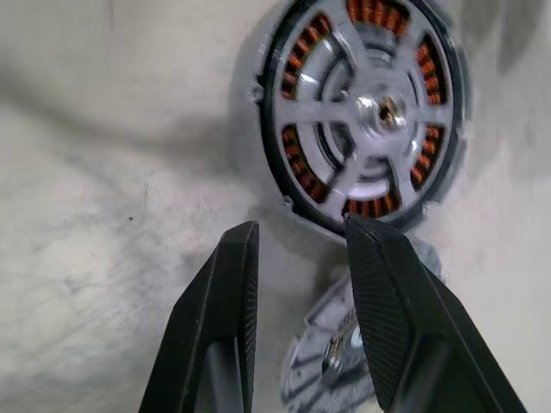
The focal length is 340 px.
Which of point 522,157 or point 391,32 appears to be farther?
point 522,157

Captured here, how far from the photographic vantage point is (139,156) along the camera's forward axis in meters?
0.12

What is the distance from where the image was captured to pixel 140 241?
12.2 centimetres

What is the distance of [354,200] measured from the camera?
12.4 cm

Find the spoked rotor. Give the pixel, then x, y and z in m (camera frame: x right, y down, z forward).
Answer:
(379, 107), at (0.038, -0.034, 0.119)

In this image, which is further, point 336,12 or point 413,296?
point 336,12

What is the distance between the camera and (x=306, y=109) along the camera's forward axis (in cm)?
11.2

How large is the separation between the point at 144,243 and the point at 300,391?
0.09 m

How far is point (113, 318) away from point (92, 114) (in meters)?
0.07

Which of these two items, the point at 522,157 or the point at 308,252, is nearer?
the point at 308,252

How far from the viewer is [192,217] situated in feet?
0.42

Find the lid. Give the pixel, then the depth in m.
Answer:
[331,360], 0.140 m

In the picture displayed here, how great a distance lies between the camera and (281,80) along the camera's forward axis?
0.366 ft

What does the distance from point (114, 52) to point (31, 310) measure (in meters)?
0.09

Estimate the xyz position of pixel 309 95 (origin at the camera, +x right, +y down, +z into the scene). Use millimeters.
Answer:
(13, -37, 113)

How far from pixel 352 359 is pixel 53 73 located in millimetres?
152

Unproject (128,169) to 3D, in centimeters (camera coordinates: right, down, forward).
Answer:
(-4.8, -1.3, 11.5)

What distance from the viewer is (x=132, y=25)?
4.27 inches

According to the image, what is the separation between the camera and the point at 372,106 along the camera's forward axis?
4.63 inches
